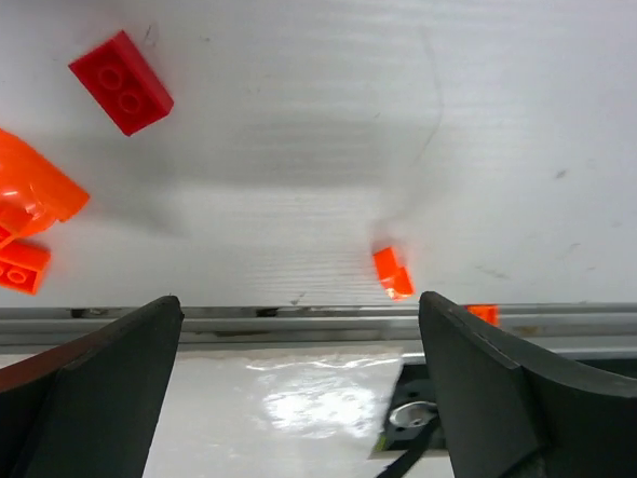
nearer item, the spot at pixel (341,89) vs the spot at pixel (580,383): spot at pixel (580,383)
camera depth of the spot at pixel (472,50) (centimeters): 13.0
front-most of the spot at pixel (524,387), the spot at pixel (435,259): spot at pixel (524,387)
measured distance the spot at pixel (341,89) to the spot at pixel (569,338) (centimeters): 21.6
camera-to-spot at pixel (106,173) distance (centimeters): 14.7
